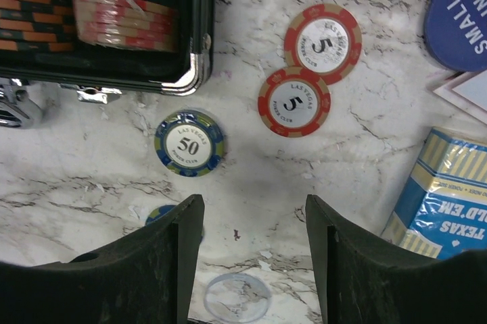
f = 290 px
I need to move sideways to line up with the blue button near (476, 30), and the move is eleven centimetres to the right.
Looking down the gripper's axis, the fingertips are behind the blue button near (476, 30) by six centimetres.
